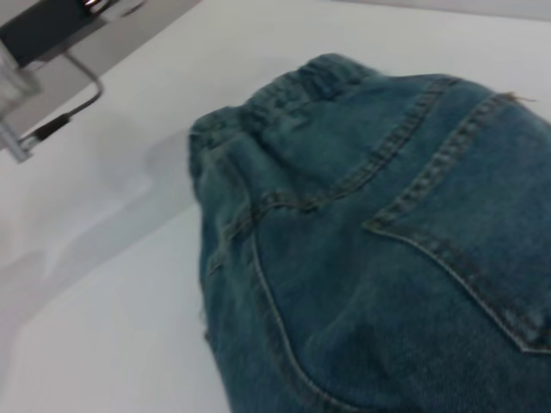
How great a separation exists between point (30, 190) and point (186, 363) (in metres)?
0.35

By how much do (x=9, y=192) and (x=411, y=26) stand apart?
0.46 meters

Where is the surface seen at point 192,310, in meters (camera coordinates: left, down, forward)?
(0.058, 0.067, 0.340)

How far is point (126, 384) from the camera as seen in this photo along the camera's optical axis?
32.0 centimetres

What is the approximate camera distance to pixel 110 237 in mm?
439

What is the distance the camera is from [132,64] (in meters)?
0.70

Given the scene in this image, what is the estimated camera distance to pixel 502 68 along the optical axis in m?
0.37

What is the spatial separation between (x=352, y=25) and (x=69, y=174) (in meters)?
0.33

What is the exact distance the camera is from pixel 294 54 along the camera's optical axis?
1.720 ft

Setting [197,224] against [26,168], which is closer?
[197,224]

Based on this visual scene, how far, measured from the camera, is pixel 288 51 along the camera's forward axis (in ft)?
1.75

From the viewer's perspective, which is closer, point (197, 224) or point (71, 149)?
point (197, 224)

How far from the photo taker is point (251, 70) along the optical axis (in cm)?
54.0

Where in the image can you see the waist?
[293, 95]

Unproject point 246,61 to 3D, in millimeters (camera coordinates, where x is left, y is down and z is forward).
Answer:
(37, -157, 559)

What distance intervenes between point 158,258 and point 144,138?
0.19 metres

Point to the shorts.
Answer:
(379,259)

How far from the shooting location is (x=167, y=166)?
47.8cm
